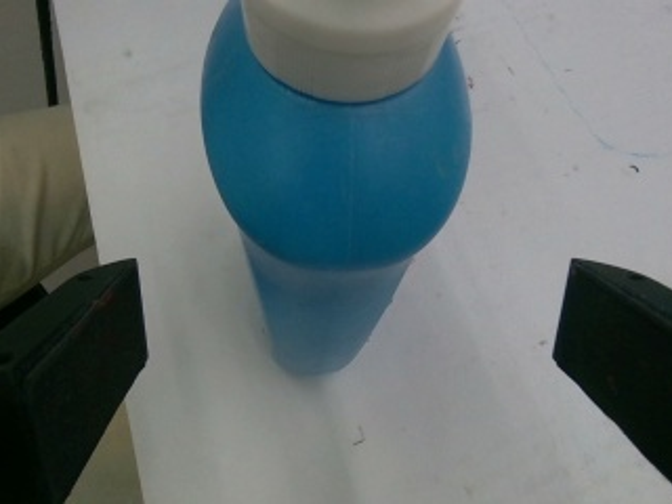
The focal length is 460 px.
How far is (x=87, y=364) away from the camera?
0.228 ft

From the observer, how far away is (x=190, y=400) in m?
0.212

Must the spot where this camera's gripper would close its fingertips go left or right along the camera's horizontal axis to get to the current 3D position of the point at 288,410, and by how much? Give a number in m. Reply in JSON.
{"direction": "left", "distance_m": 0.024}

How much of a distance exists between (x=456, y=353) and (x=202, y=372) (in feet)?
0.413

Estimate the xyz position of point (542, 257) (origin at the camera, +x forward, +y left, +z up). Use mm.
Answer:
(257, -112, -3)

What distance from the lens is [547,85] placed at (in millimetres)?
303

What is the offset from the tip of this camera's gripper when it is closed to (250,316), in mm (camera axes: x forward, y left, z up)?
(117, 45, -26)

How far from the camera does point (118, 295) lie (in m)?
0.080

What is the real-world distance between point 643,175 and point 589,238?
6.0cm

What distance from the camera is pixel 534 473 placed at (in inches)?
8.49

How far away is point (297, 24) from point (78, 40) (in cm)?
30.5

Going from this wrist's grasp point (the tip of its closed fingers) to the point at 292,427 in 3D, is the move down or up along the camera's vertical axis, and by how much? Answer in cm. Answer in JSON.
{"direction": "down", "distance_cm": 7.5}

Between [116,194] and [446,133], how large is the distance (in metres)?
0.222

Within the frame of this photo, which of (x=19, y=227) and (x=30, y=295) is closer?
(x=19, y=227)

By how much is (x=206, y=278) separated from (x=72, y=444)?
172 mm

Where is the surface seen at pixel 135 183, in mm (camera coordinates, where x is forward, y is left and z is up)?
(251, 114, 39)

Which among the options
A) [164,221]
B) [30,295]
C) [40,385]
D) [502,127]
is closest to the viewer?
[40,385]

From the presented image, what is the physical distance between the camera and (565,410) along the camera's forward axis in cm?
22.8

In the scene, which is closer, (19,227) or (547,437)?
(547,437)

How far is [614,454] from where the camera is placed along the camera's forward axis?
22.2 cm

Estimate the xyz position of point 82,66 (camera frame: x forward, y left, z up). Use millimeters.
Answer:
(278, 161, 118)

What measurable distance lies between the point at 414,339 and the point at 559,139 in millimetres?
158

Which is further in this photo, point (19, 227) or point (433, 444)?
point (19, 227)

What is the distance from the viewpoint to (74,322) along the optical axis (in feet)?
0.221

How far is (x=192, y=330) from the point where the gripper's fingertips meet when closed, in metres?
0.137

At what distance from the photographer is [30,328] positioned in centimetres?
6.5

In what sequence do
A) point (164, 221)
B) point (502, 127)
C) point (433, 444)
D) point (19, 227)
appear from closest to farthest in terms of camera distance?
point (433, 444), point (164, 221), point (502, 127), point (19, 227)
